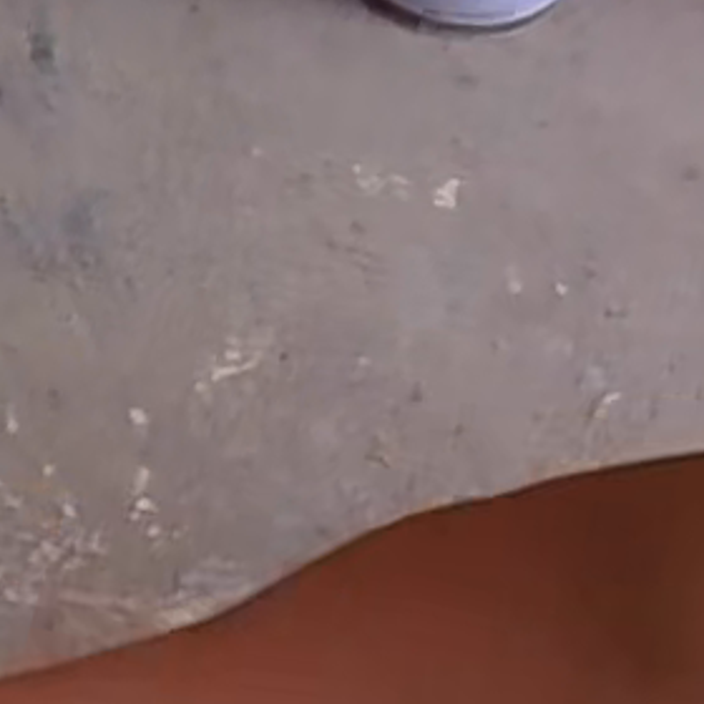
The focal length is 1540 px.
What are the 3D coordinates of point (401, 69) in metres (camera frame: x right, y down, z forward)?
(0.029, -0.170, 0.926)

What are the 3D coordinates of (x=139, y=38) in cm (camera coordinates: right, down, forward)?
(-12.6, -18.6, 90.5)

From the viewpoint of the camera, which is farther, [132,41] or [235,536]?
[132,41]

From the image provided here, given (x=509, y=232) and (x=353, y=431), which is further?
(x=509, y=232)

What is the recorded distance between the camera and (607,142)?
0.924 metres

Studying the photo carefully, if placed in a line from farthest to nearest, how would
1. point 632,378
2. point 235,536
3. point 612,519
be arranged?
point 632,378 → point 235,536 → point 612,519

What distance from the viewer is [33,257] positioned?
0.835m

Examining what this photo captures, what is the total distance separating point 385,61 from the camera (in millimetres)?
928

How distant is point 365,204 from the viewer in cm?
87.6

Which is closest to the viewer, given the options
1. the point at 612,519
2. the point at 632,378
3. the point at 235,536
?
the point at 612,519

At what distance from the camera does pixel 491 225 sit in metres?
0.900

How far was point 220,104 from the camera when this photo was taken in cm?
90.2

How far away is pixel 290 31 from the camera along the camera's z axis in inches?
36.19

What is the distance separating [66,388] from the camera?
0.802m

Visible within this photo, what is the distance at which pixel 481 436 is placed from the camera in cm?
80.4

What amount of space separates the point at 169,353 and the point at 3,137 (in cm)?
17.1

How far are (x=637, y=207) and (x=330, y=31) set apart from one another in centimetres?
21.1

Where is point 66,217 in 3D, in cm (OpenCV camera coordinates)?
(-16.0, -7.5, 85.6)

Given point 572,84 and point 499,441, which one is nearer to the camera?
point 499,441

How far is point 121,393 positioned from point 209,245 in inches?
4.10

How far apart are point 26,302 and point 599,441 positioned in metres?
0.311

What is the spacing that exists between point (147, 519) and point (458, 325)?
0.229 metres

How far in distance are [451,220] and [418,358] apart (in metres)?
0.094
